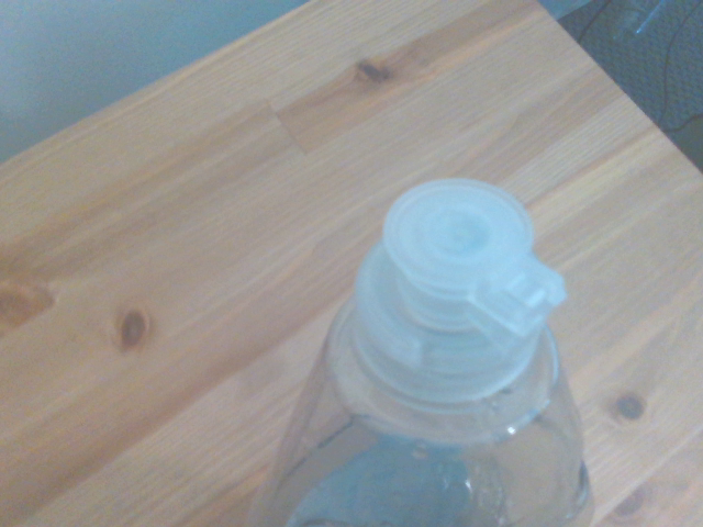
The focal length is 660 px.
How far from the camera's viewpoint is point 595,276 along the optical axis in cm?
35.6

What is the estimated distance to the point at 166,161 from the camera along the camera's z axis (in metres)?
0.366

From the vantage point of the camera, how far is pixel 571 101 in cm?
39.5

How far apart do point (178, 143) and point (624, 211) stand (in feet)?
0.820

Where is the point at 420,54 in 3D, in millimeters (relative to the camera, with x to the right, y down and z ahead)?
(43, -131, 402)

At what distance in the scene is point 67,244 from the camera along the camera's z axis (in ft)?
1.133

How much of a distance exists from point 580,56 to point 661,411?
215mm

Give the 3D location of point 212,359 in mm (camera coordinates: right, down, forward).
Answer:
(-67, 44, 328)

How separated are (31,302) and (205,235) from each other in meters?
0.091

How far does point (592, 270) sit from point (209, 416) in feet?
0.696

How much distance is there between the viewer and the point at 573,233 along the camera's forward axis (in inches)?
14.33

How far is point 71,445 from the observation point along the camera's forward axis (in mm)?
310

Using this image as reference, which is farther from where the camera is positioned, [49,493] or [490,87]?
[490,87]

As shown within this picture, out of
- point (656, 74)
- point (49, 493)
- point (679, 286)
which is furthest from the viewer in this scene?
point (656, 74)

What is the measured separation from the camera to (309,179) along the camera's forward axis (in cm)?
36.7

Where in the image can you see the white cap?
[461,257]

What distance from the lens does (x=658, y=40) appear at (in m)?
1.208

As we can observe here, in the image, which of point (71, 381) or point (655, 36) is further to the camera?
point (655, 36)
